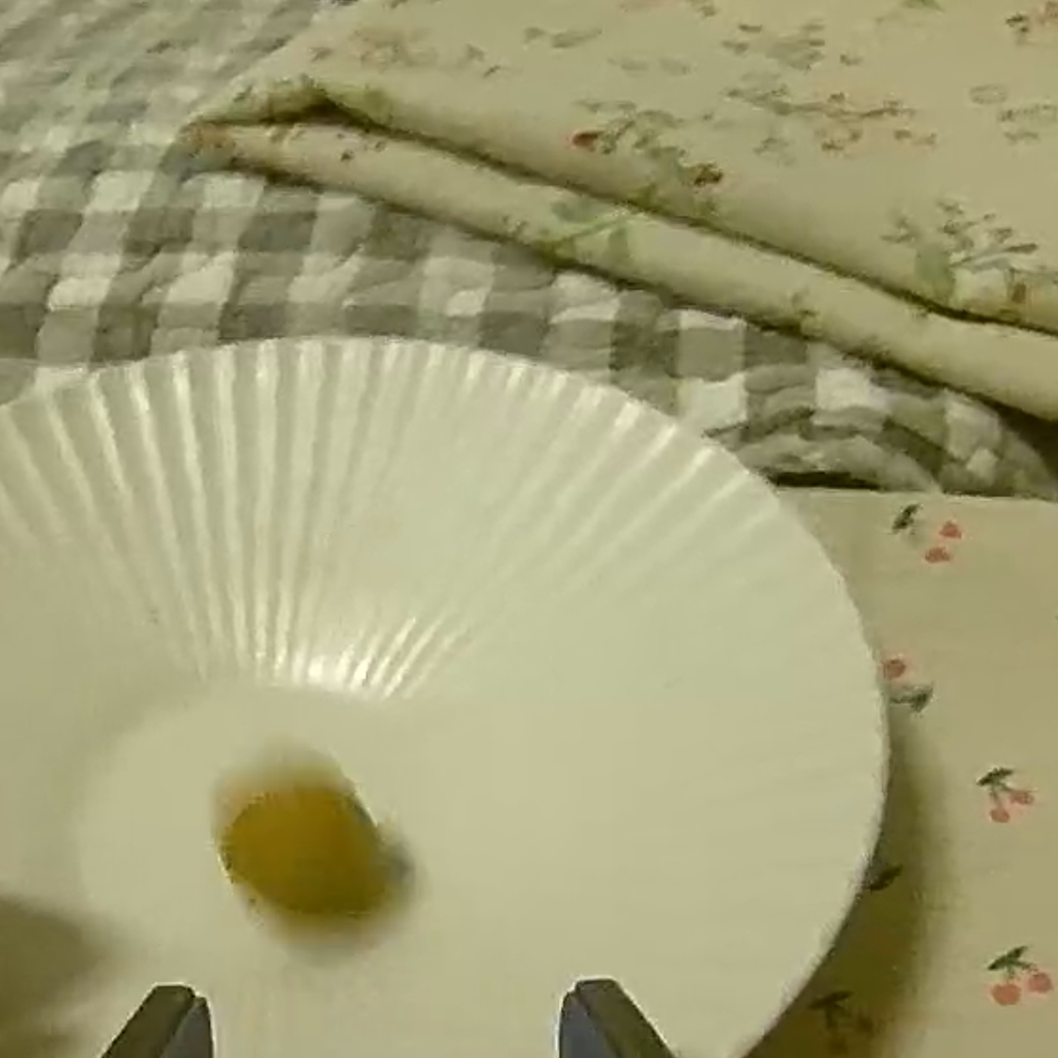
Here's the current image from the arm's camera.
In the image, to move the small yellow fruit at pixel [306, 852] to the white ribbed plate at pixel [569, 645], is the direction down or up? Answer: Up.
Hey, can you tell me if the small yellow fruit at pixel [306, 852] is narrower than 0.05 meters? Return a boolean. Answer: True
To end up at the small yellow fruit at pixel [306, 852], should the white ribbed plate at pixel [569, 645] be nudged left or right? Answer: Left.
